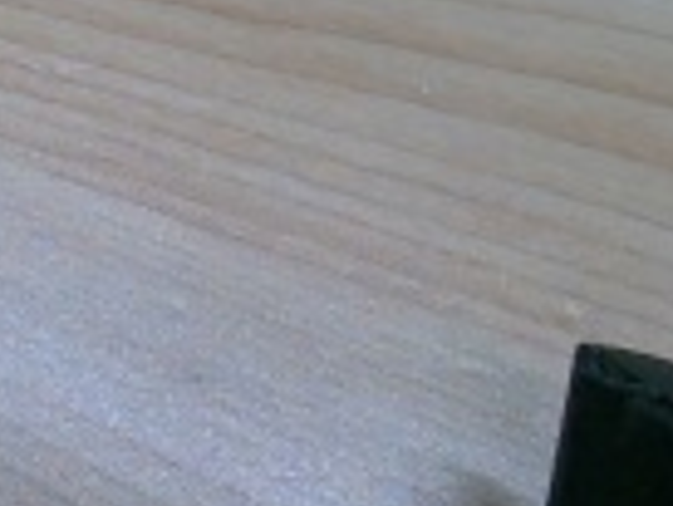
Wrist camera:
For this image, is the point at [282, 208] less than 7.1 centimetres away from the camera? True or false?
false
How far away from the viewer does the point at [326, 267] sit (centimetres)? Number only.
12.4
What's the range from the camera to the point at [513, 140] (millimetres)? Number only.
139
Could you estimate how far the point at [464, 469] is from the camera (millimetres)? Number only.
114
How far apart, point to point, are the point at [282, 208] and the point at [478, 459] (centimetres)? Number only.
3.6
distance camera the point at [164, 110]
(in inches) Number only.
5.2
